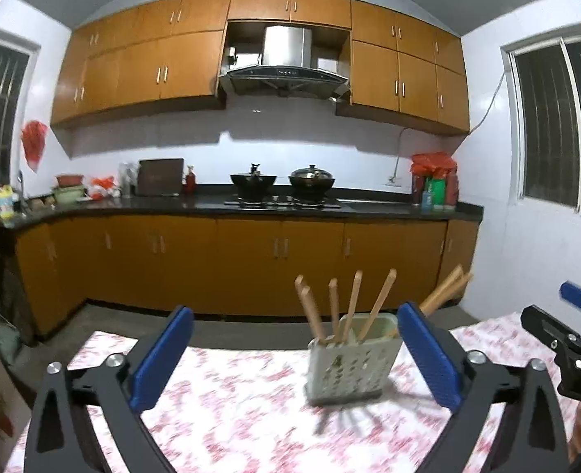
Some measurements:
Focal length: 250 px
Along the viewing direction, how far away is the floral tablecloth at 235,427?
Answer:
It's about 0.29 metres away.
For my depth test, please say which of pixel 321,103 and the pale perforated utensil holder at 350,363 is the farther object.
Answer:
Probably pixel 321,103.
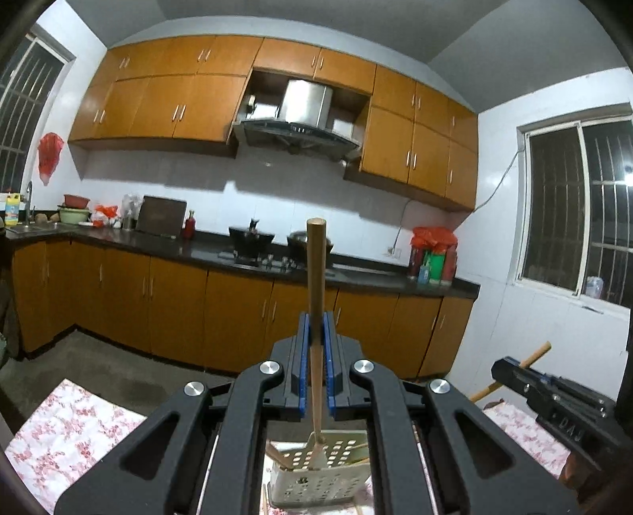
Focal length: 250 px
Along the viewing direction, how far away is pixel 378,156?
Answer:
It's about 1.59 metres away.
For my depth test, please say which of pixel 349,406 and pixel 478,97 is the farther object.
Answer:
Probably pixel 478,97.
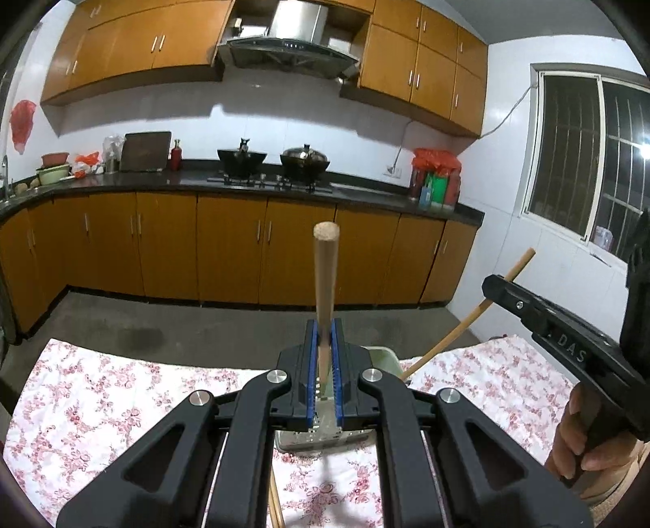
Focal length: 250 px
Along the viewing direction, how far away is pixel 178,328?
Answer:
It's about 1.23 metres away.
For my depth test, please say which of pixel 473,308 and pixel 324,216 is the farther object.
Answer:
Probably pixel 473,308.
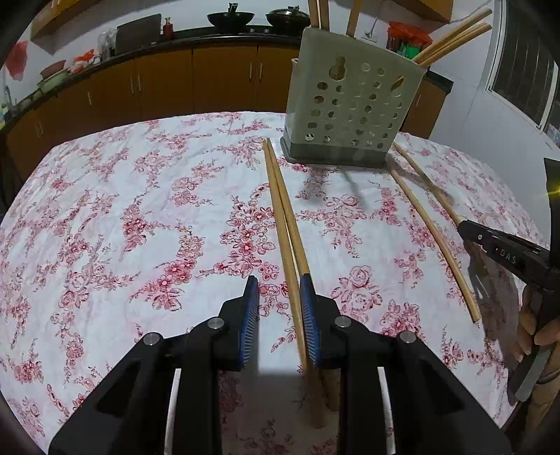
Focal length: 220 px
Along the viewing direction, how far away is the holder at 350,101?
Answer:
It's about 0.18 metres away.
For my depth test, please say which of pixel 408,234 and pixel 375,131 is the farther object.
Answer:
Probably pixel 375,131.
